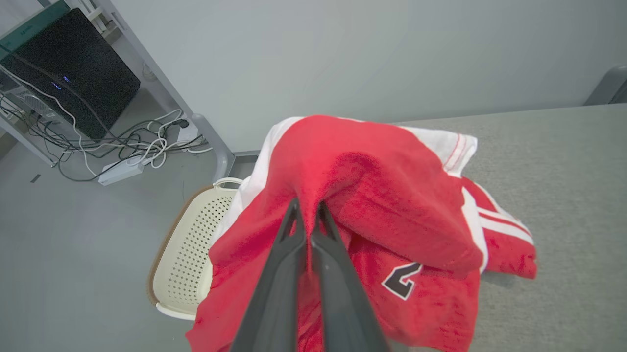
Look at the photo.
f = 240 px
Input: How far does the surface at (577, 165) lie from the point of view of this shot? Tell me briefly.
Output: The depth at the surface at (577, 165) is 22.2 cm.
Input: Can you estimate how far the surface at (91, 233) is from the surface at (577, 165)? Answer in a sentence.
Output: The distance separating the surface at (577, 165) and the surface at (91, 233) is roughly 126.4 cm.
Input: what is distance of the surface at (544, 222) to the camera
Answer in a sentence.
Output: The surface at (544, 222) appears at a camera distance of 19.6 cm.
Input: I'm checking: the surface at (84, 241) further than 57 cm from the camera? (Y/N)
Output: Y
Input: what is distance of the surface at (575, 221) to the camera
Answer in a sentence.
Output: The surface at (575, 221) appears at a camera distance of 19.2 cm.
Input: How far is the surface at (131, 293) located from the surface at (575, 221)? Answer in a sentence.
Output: Measured point to point, the surface at (131, 293) and the surface at (575, 221) are 95.5 cm apart.
